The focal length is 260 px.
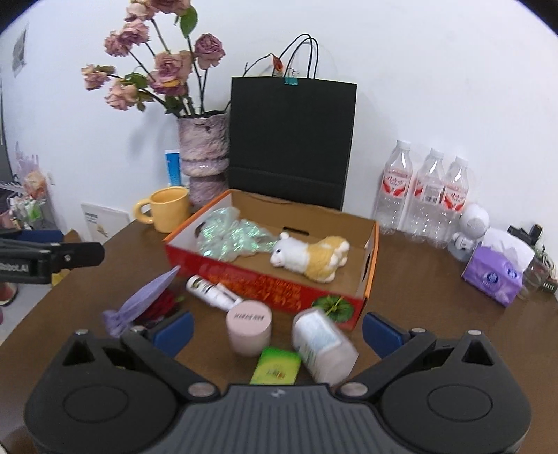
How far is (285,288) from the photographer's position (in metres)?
0.357

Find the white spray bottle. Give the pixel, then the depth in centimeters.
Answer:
(213, 292), 38.3 centimeters

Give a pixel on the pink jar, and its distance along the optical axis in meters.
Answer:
[248, 327], 0.305 meters

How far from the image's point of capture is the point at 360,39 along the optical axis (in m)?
0.404

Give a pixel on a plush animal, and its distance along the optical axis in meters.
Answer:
(309, 257), 0.425 meters

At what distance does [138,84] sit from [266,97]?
1.063 feet

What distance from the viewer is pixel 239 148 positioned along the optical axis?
52.3 centimetres

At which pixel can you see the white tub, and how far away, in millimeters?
(323,349), 267 millimeters

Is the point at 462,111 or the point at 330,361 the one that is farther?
the point at 462,111

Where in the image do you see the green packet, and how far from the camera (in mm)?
(276, 367), 292 mm

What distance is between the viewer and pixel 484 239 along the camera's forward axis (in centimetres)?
44.0

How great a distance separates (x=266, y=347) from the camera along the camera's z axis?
1.077 feet

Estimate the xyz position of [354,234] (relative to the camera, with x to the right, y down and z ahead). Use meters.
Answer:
(0.156, -0.036, 0.525)

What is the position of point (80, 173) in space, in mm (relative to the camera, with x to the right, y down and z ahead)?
(-969, -383, 948)

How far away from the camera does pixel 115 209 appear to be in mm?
980

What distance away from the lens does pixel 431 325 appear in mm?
369

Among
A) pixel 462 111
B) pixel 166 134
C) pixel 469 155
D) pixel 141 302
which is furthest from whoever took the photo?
pixel 166 134

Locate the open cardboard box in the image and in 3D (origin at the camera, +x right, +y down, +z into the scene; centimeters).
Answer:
(370,265), at (13.9, 2.2, 37.8)

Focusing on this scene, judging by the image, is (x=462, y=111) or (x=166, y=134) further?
(x=166, y=134)

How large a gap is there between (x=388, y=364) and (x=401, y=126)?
0.578 m

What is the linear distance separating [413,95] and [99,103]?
41.32 inches

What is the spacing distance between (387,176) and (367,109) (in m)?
0.162

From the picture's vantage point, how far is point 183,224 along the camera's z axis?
448 mm
